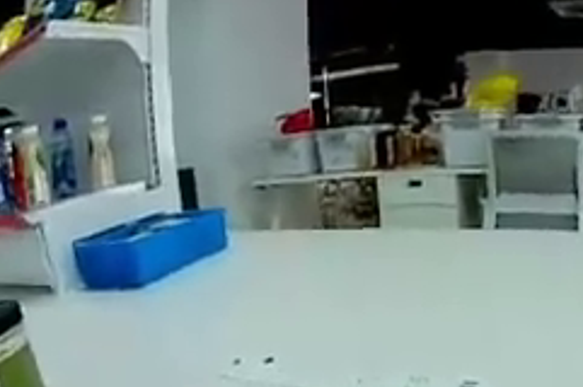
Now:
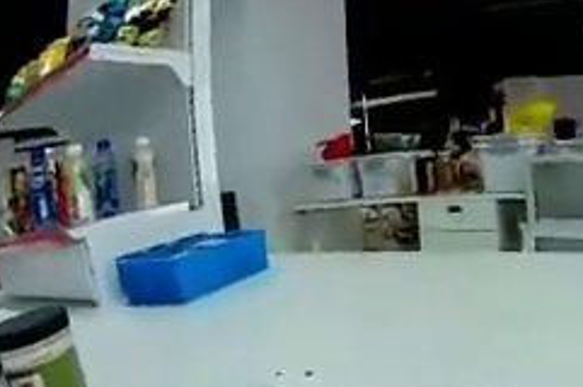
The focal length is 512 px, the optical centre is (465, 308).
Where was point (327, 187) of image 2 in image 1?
[286, 162]
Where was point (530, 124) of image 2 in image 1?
[493, 98]
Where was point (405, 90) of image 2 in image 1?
[366, 63]
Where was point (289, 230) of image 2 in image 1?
[247, 206]
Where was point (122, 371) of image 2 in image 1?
[80, 361]
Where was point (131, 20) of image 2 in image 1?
out of view
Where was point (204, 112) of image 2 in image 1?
[161, 89]
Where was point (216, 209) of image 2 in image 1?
[173, 187]
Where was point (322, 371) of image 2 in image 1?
[283, 357]
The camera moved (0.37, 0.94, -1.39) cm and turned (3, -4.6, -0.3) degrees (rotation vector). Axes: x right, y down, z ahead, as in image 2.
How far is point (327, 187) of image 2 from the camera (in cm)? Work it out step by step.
Match in image 1: (286, 162)
Lens distortion: too large to triangulate
Estimated depth: about 273.4 cm
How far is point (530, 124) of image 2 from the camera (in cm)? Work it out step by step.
Match in image 1: (493, 98)
Lens distortion: too large to triangulate
Estimated depth: about 220.9 cm
